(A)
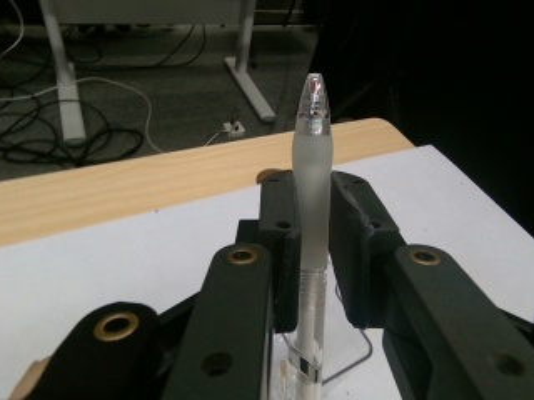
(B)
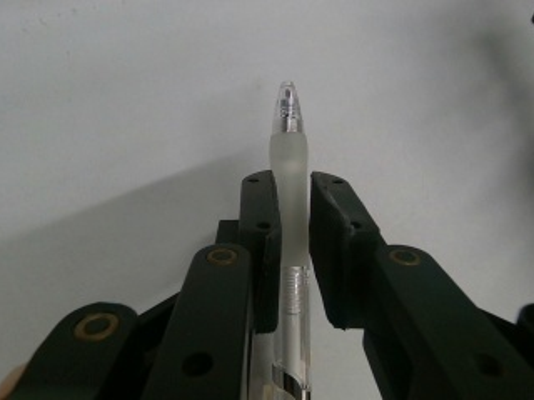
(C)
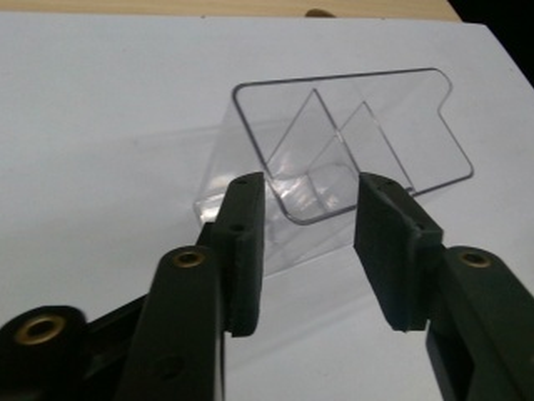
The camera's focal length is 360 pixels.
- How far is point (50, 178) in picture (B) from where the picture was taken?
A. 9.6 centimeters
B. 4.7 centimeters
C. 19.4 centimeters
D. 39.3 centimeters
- A
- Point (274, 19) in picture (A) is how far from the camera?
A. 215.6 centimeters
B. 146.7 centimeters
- A
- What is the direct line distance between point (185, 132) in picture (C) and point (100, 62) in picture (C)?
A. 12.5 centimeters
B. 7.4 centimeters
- B
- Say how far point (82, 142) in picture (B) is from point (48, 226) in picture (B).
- 2.5 centimeters
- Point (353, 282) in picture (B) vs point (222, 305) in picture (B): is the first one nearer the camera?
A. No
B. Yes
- A
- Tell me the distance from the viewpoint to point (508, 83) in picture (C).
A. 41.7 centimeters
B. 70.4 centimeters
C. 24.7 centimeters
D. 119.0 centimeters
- A
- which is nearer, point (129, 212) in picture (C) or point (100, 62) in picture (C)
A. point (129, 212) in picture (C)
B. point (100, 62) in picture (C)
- A
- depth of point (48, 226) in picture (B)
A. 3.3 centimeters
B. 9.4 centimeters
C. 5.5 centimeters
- B
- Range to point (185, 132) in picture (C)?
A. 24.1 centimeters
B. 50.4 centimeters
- A
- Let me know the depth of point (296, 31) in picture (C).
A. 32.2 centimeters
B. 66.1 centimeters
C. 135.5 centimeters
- A
